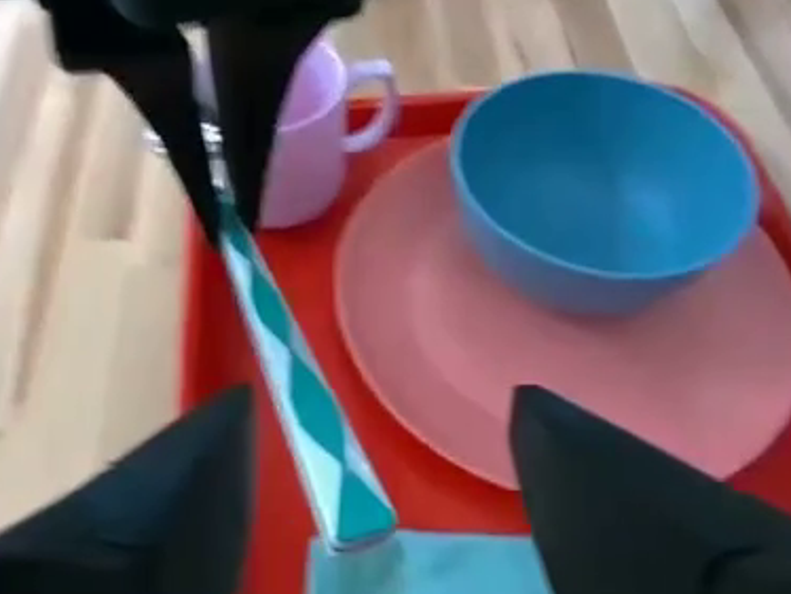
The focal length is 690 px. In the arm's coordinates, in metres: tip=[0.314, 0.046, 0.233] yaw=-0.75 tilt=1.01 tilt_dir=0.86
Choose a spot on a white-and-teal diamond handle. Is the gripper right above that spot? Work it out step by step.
White-and-teal diamond handle: at (343, 489)
Going straight down, the gripper lands at: (396, 513)
Offset right in the image ≈ -0.011 m
Offset up in the image ≈ 0.006 m
Image right, in the arm's axes = (cos(yaw), sin(yaw)) = (cos(-0.75), sin(-0.75)) = (0.732, -0.682)
Image up, in the arm's axes = (-sin(yaw), cos(yaw)) = (0.682, 0.732)
Move = offset right · image right + offset up · image up = -0.011 · (0.732, -0.682) + 0.006 · (0.682, 0.732) = (-0.004, 0.012) m
Target = tip + move = (0.314, 0.046) + (-0.004, 0.012) = (0.310, 0.058) m
Distance to move = √((-0.004)² + 0.012²) = 0.013 m
Lined up (within 0.02 m)? 0.013 < 0.02, so yes
